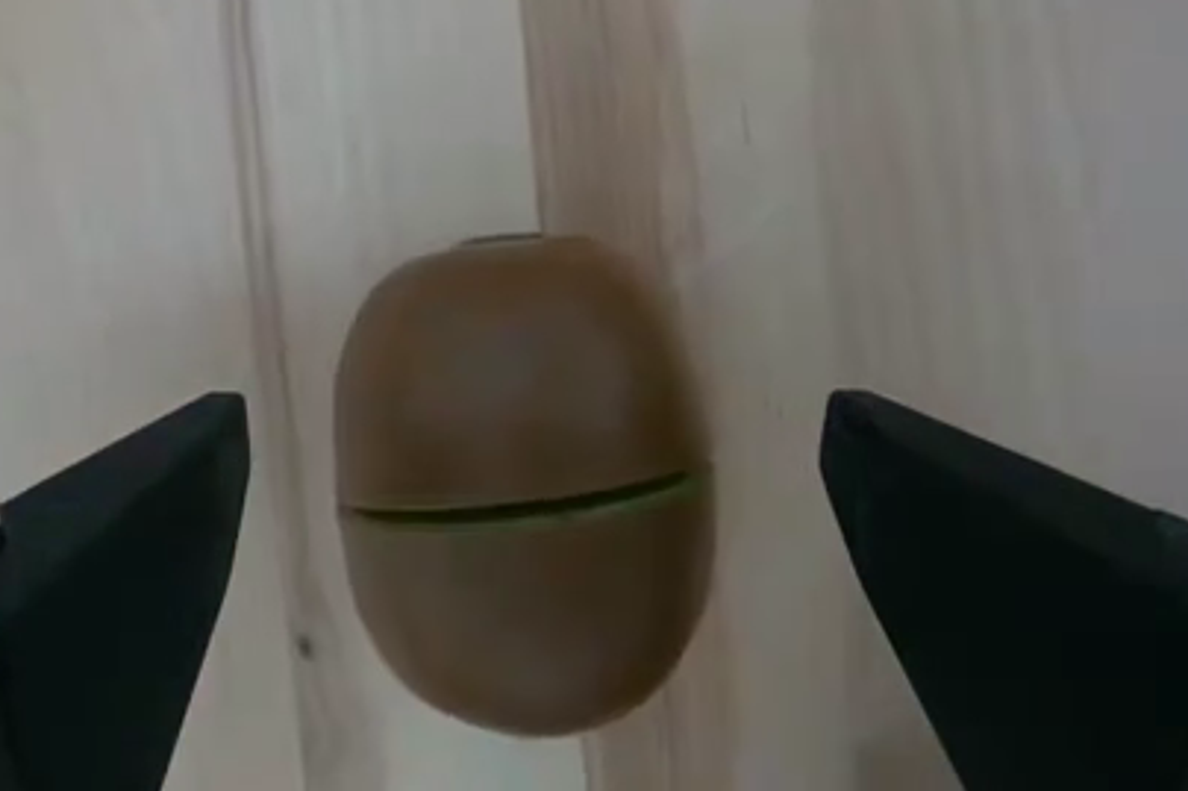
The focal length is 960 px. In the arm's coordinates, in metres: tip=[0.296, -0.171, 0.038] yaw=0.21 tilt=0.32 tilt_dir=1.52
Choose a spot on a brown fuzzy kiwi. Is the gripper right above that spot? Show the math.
Brown fuzzy kiwi: at (521, 510)
Where the gripper would land: (534, 430)
Error right in the image ≈ -0.002 m
Error up in the image ≈ -0.010 m
Image right, in the arm's axes = (cos(yaw), sin(yaw)) = (cos(0.21), sin(0.21)) = (0.978, 0.208)
Image up, in the arm's axes = (-sin(yaw), cos(yaw)) = (-0.208, 0.978)
Move = error right × image right + error up × image up = -0.002 × (0.978, 0.208) + (-0.010) × (-0.208, 0.978) = (0.000, -0.010) m
New position = tip + move = (0.296, -0.171) + (0.000, -0.010) = (0.296, -0.181) m
Length of the move = √(0.000² + (-0.010)²) = 0.010 m
Lined up (within 0.02 m)? 0.010 < 0.02, so yes
